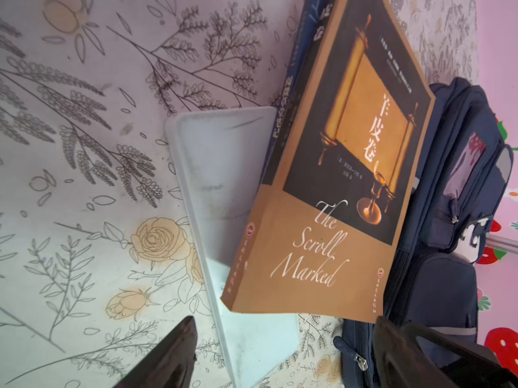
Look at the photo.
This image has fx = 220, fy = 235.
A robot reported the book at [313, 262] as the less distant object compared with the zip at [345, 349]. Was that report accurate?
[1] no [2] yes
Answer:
2
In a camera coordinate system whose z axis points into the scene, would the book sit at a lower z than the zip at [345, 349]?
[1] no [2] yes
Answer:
2
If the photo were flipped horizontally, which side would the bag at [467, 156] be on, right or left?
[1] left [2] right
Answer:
1
